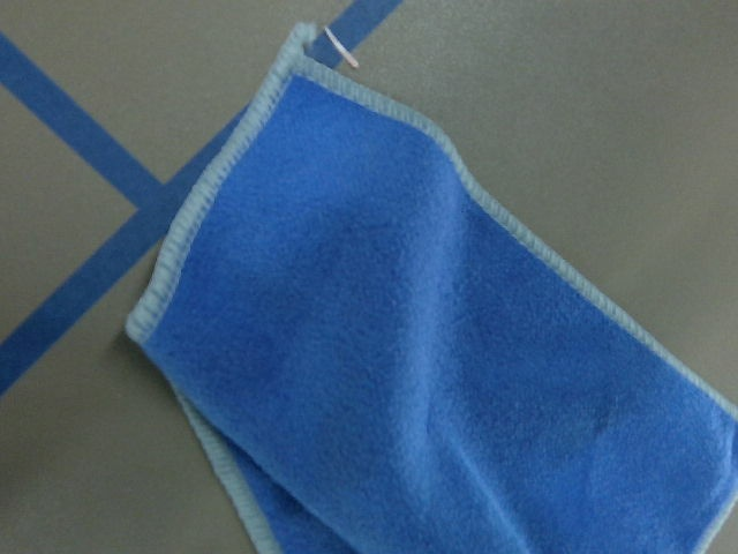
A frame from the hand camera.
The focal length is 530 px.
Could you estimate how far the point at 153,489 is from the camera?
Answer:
Somewhere near 163 millimetres.
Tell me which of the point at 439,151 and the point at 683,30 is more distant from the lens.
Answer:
The point at 683,30 is more distant.
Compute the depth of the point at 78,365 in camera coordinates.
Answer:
About 155 millimetres.
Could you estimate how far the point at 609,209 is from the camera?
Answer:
It's roughly 193 millimetres from the lens.
